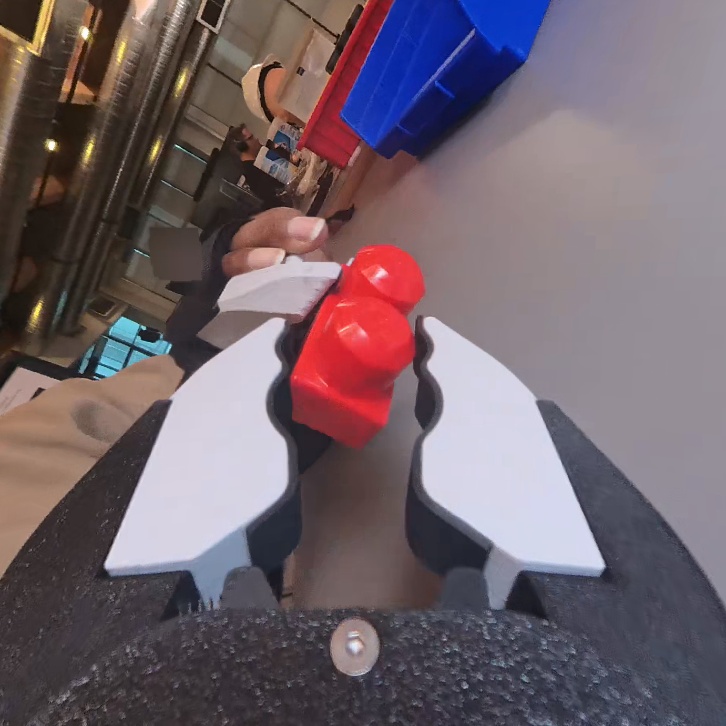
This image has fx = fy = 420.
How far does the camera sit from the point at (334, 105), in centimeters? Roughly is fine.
77 centimeters or so.

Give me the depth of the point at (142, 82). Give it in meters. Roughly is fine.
Estimated at 4.61 meters.

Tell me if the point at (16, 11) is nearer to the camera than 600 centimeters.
yes

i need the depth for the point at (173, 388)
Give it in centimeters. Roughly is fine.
Estimated at 46 centimeters.

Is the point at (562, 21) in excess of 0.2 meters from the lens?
yes

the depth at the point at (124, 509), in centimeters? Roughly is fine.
Depth: 7 centimeters.

